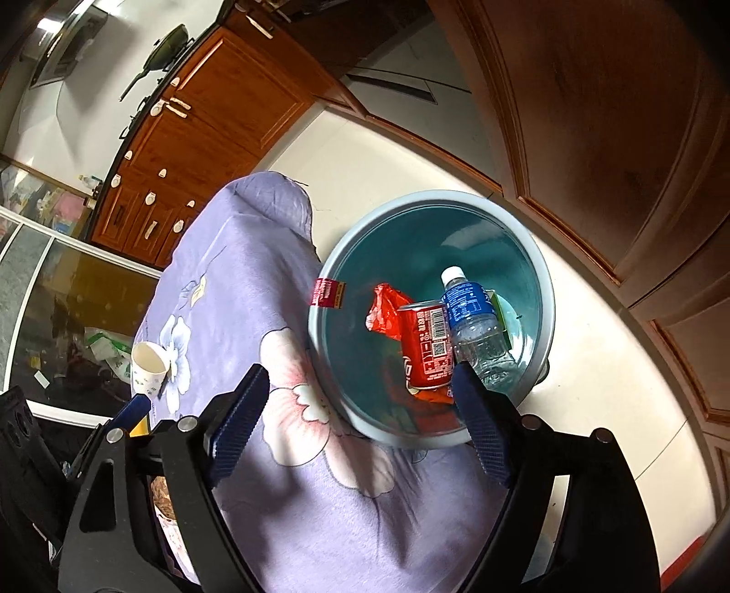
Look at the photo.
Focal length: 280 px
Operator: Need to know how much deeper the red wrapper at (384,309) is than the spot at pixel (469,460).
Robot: about 8.9cm
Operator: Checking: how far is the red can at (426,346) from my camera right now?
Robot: about 29.1cm
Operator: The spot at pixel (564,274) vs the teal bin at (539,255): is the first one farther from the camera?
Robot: yes
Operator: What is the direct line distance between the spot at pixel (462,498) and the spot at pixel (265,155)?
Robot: about 150.5cm
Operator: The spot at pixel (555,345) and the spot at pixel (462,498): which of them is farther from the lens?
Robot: the spot at pixel (555,345)
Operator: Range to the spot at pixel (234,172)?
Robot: about 122.6cm
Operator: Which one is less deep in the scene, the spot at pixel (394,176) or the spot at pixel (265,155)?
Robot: the spot at pixel (394,176)
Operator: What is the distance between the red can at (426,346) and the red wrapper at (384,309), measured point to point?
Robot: about 6.8cm
